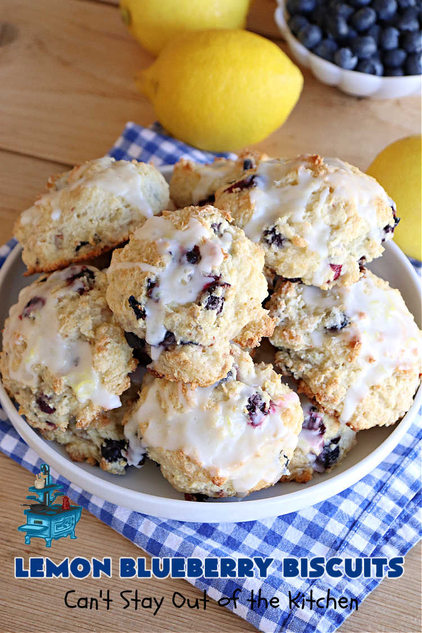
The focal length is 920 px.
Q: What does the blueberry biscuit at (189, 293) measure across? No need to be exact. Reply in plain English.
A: For the blueberry biscuit at (189, 293), the width is 8 centimetres.
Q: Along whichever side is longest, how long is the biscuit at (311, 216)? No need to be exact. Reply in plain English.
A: The true length of the biscuit at (311, 216), not its pixel size, is 8 centimetres.
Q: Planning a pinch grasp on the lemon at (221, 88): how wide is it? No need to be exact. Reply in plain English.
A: The breadth of the lemon at (221, 88) is about 7 centimetres.
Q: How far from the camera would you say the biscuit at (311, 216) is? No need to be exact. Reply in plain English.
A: The z-distance from the camera to the biscuit at (311, 216) is 42 centimetres.
